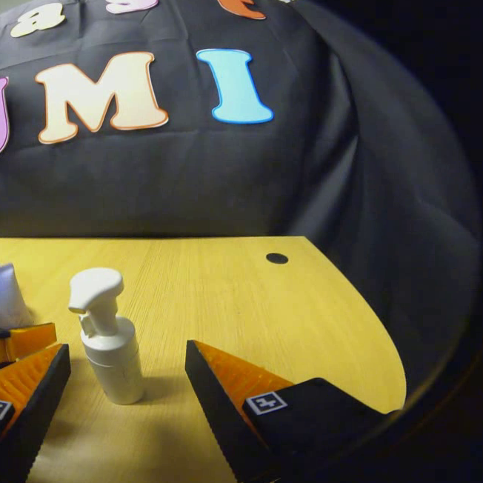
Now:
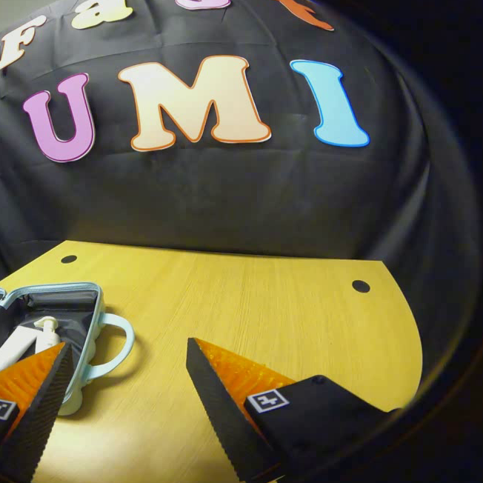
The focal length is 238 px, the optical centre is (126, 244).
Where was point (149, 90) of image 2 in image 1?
[59, 89]
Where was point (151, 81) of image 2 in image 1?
[62, 81]
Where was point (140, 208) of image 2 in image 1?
[48, 198]
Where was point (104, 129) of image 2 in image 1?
[20, 126]
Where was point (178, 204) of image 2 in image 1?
[81, 191]
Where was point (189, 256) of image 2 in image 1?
[96, 242]
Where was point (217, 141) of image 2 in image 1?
[116, 129]
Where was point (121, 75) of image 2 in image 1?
[37, 77]
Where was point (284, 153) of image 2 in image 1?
[182, 135]
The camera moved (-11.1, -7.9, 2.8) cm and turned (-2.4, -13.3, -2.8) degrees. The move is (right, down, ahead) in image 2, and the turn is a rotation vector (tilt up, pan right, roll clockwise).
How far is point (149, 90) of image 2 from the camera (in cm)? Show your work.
In image 1: (59, 89)
Lens distortion: too large to triangulate
Depth: about 54.8 cm
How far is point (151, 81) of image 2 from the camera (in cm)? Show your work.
In image 1: (62, 81)
Lens distortion: too large to triangulate
Depth: about 53.4 cm
